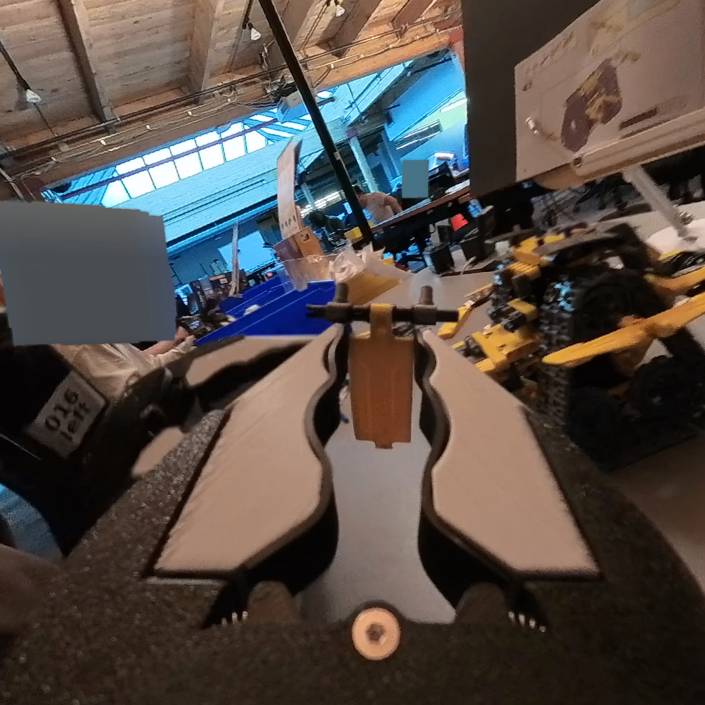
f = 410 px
[INFO] depth diff the point at (634,376) - the black axle bar at (407,314) (metres): 0.083
[INFO] the point at (396,221) range from camera (metres): 3.214
[INFO] estimated 3D distance, the point at (634,376) to the black axle bar at (407,314) (metres): 0.171
[INFO] depth of the point at (554,402) (metres): 0.230
[INFO] camera-to-point at (18,480) distance (metres): 0.221
[INFO] foreground pick, the point at (385,242) vs the point at (355,456): point at (355,456)
[INFO] camera-to-point at (161,535) distance (metres): 0.069
